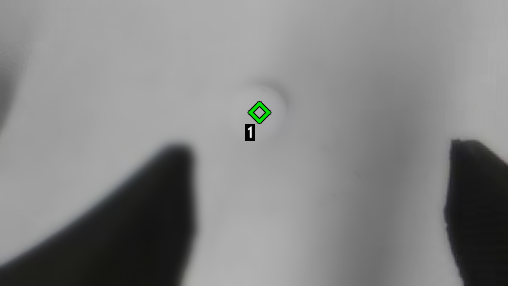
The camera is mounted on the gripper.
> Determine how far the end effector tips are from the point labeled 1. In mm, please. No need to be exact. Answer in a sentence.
The point labeled 1 sits 244 millimeters from the gripper's fingertips.
